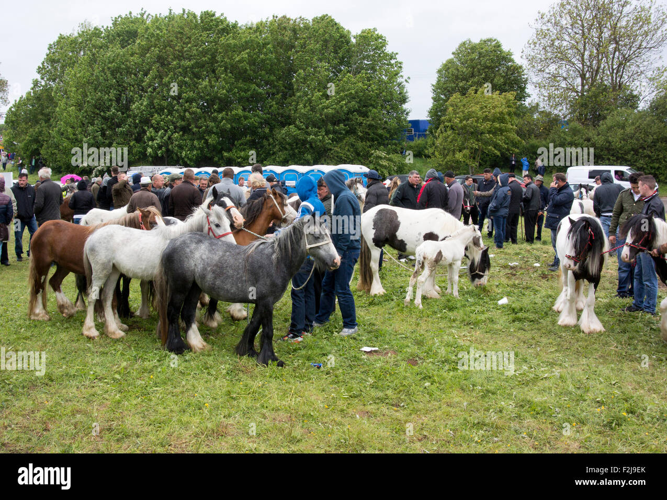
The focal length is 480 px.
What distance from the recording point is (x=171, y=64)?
1303 inches

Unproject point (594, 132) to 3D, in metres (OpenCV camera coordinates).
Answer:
(18.93, -8.53, 35.29)

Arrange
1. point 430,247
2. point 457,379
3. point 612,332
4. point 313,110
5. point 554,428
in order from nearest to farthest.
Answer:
1. point 554,428
2. point 457,379
3. point 612,332
4. point 430,247
5. point 313,110

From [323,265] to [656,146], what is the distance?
36.3m

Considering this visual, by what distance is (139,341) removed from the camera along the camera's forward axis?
21.6ft

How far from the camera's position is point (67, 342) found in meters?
6.50

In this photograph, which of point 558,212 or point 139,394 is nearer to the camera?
point 139,394

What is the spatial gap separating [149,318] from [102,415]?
332cm

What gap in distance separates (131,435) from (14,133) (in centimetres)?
5013

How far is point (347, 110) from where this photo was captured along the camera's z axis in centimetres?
3529

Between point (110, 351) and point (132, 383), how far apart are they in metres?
1.19

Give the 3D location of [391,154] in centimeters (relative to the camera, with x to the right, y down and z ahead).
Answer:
(452, -749, 3805)

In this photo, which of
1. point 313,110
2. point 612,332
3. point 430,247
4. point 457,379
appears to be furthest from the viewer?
point 313,110

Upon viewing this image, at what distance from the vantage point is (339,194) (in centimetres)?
685

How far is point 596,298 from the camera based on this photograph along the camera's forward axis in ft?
29.9

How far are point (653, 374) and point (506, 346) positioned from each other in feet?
5.48

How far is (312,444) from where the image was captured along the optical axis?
13.5 feet

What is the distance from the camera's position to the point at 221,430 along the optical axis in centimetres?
430

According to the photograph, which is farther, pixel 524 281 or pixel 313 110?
pixel 313 110

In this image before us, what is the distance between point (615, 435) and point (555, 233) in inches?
319

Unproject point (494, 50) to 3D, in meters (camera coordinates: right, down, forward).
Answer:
(14.80, -18.28, 44.59)

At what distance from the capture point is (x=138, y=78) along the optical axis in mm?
33264

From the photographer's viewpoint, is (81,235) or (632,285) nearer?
(81,235)
